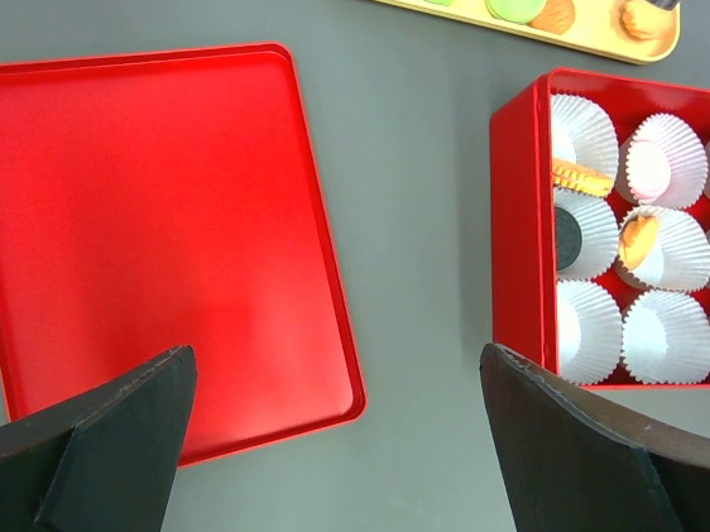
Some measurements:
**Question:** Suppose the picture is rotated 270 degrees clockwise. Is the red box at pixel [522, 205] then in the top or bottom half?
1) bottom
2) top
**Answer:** 2

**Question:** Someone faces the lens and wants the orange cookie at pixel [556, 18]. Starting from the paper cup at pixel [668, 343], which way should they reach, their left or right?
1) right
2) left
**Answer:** 1

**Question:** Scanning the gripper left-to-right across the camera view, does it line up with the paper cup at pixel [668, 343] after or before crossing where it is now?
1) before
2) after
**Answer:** 2

